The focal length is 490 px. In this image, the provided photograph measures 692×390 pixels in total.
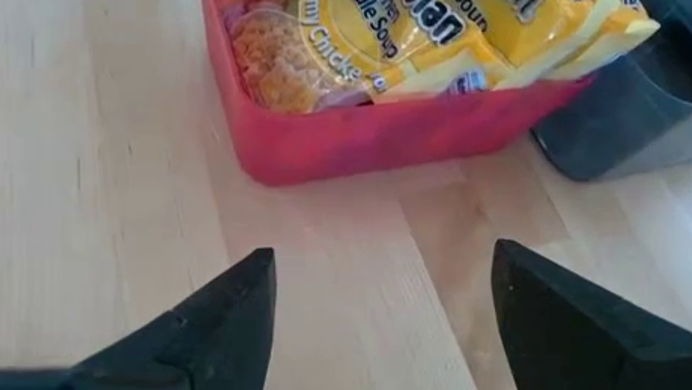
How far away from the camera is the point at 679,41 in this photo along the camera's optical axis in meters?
0.40

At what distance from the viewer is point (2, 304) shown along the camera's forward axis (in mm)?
184

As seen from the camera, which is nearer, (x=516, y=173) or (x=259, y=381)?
(x=259, y=381)

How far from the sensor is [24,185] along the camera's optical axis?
0.21 m

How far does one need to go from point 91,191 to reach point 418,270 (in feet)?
0.51

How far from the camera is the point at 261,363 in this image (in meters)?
0.09

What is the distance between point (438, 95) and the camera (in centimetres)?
21.3

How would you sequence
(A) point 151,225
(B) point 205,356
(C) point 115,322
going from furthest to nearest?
(A) point 151,225
(C) point 115,322
(B) point 205,356

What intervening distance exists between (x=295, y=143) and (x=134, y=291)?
0.09 metres

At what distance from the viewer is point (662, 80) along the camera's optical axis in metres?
0.37

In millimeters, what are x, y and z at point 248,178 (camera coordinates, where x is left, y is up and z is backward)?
(48, 8, -241)

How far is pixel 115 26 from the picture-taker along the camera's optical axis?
268 millimetres

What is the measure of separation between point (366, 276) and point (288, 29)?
12.5 cm

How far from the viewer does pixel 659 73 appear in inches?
14.86

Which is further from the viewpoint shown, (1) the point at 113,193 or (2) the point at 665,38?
(2) the point at 665,38

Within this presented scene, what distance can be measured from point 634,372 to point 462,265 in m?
0.18

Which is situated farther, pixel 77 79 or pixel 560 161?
pixel 560 161

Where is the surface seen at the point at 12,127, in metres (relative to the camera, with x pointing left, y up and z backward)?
(0.156, 0.032, -0.222)

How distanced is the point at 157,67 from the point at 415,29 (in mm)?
142

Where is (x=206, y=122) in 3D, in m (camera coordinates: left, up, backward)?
(0.072, 0.037, -0.251)

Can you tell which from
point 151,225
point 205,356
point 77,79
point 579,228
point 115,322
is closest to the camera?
point 205,356

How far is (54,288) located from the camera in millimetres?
192
